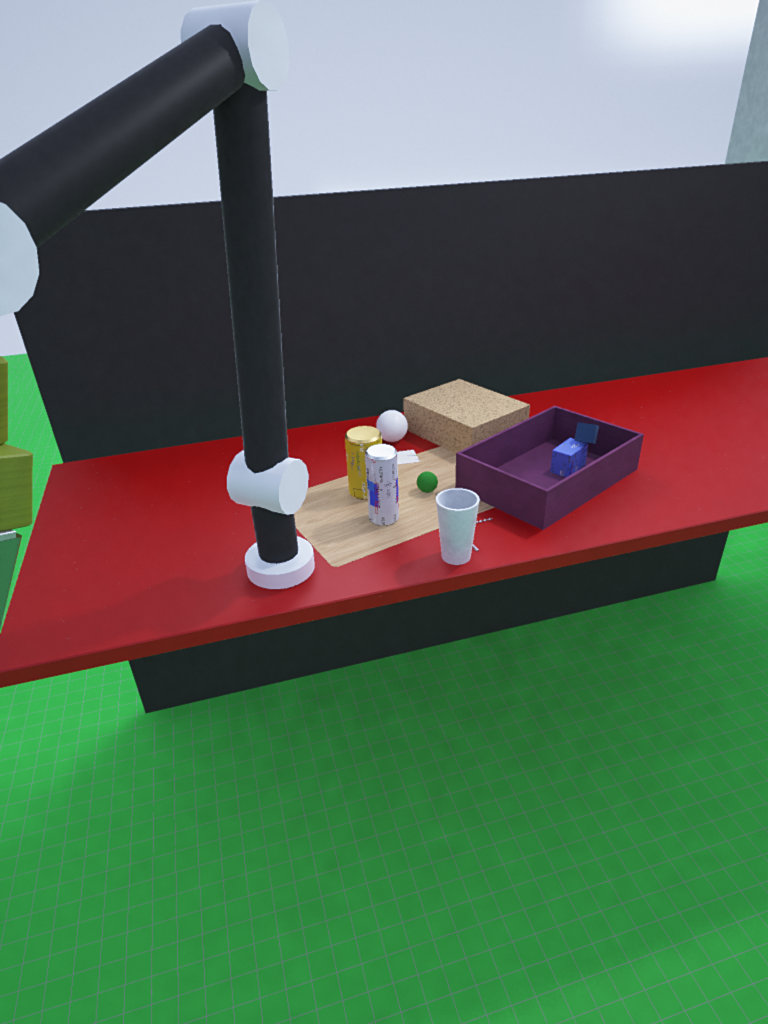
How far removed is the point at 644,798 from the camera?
65.91 inches

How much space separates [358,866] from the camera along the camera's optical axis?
1.552 meters

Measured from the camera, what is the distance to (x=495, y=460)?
1.283 m

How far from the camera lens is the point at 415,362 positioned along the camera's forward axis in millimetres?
1648

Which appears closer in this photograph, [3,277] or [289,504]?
[3,277]

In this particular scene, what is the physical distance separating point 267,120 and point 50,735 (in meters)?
1.801

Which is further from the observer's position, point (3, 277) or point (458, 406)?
point (458, 406)

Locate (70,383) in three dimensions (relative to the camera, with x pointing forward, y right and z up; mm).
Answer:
(1445, -687, 282)

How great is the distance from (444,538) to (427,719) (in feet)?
3.477

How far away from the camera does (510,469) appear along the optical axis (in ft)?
4.225

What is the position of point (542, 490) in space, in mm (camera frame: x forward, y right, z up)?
(1076, 259, 35)

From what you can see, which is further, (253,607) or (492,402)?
(492,402)

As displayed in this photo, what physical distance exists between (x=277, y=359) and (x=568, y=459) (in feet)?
2.023

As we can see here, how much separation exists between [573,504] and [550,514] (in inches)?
2.71

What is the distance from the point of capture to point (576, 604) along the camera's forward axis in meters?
2.263

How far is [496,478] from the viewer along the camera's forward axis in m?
1.145

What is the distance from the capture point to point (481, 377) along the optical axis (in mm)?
1721
